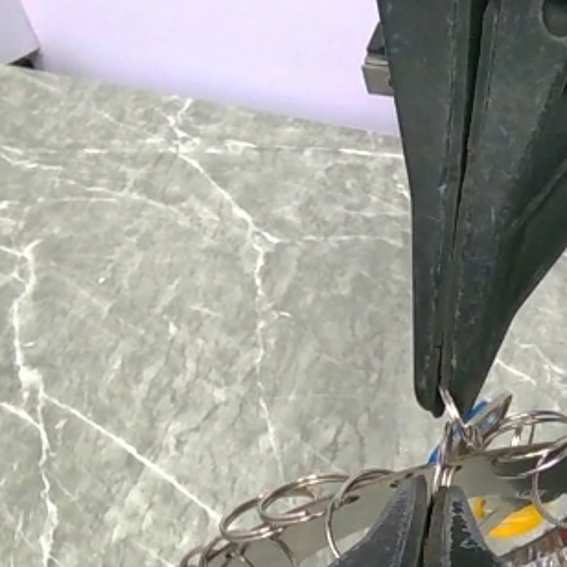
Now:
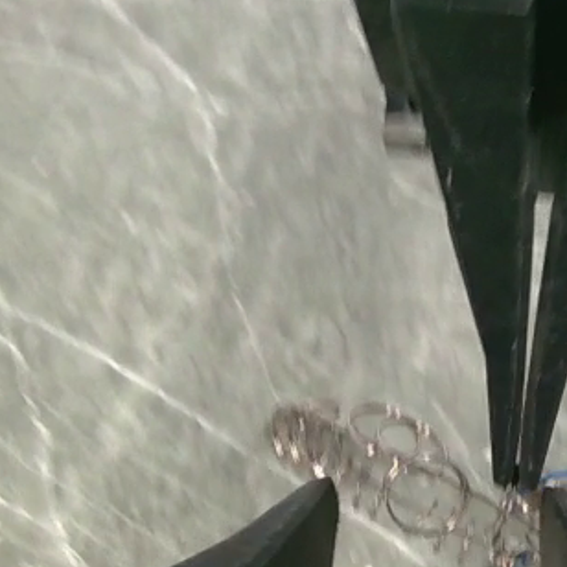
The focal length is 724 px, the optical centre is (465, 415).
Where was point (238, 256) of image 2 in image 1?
[268, 363]
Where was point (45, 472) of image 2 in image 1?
[45, 549]
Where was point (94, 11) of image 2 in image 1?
[173, 159]
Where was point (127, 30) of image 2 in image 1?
[199, 174]
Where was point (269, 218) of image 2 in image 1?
[303, 330]
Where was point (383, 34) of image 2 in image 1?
moved
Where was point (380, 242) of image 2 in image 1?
[406, 356]
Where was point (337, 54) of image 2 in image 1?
[383, 200]
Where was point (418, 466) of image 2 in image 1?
out of view
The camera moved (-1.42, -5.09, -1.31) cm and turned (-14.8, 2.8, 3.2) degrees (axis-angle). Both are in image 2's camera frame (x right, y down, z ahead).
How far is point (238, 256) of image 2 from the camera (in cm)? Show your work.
Match in image 1: (268, 363)
Lens distortion: small
With the camera's turn undone = (268, 363) rotated by (14.8, -2.8, -3.2) degrees = (210, 178)
Shift in y = 178 − 256 = -78 px
Pixels from centre = 178 − 415 = -237 px
Depth = (focal length × move down − pixels from centre × move ahead) / shift = (724 × (-5.09) − (-237) × (-1.31)) / (-78) = (-3685.16 − 310.47) / (-78) = -3995.63 / (-78) = 51.2 cm
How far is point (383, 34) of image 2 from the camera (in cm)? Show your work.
Match in image 1: it moved, so can't triangulate
Estimated depth ≈ 12.9 cm
